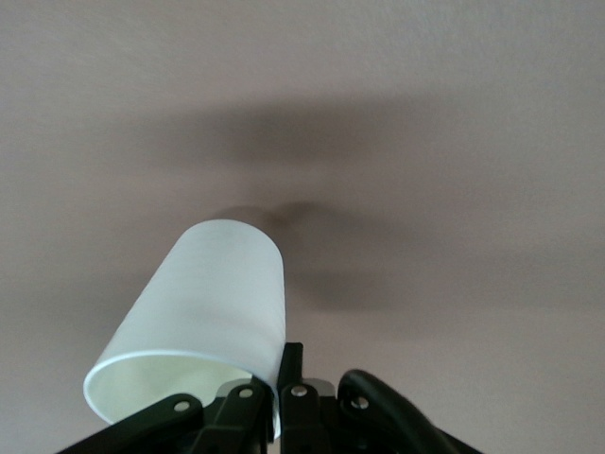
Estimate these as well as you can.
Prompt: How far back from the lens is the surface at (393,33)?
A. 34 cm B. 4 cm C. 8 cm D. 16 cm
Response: D

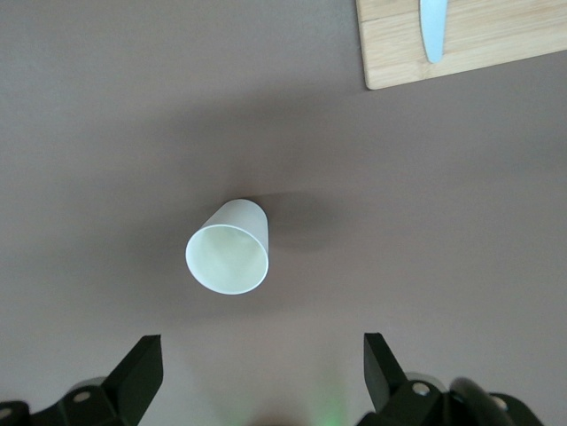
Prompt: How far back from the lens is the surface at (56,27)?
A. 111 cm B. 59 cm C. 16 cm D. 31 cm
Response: D

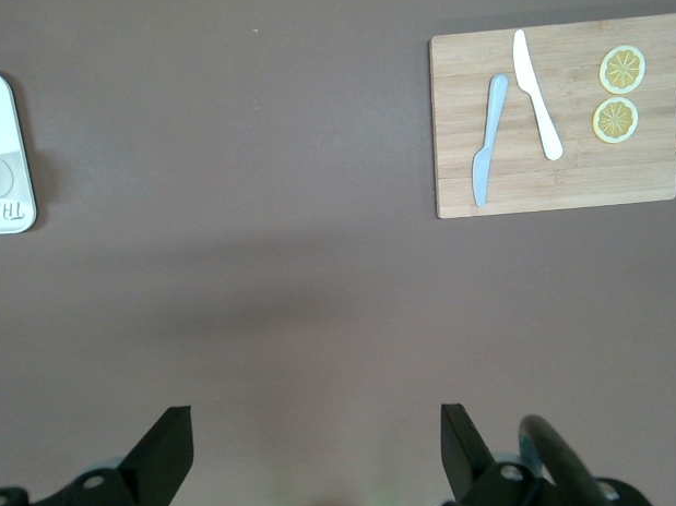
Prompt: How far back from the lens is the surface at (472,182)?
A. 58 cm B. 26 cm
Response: A

